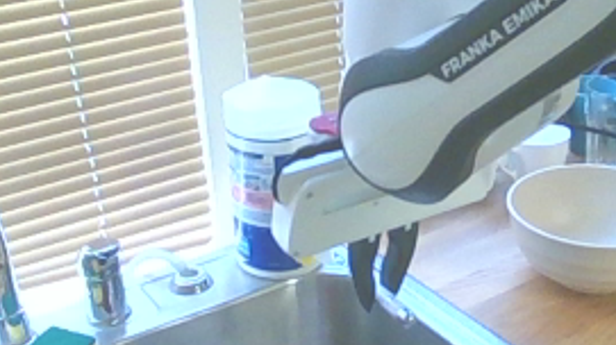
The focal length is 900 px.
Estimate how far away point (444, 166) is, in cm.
52.4
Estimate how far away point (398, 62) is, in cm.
52.3
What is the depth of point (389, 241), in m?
0.787
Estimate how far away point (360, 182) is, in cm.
70.6
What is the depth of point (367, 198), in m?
0.719
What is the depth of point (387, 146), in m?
0.533
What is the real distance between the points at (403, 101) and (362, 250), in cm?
27.0
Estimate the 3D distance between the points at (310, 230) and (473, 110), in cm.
24.6
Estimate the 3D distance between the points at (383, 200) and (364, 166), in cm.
17.7
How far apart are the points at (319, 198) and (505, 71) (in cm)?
25.2
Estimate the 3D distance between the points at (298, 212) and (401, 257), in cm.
13.8
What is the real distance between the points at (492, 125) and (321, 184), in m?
0.216
